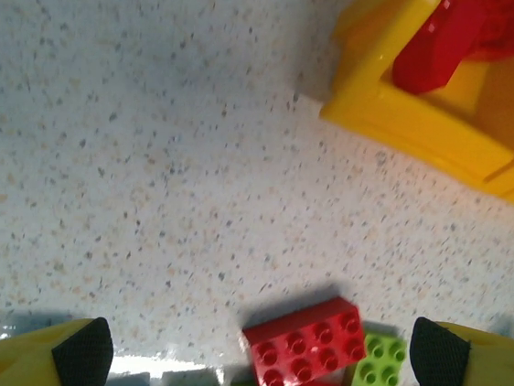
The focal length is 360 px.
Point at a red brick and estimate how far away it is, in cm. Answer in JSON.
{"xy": [305, 344], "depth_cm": 18.6}
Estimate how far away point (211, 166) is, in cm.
18.5
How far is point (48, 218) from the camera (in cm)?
16.5
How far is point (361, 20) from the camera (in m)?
0.165
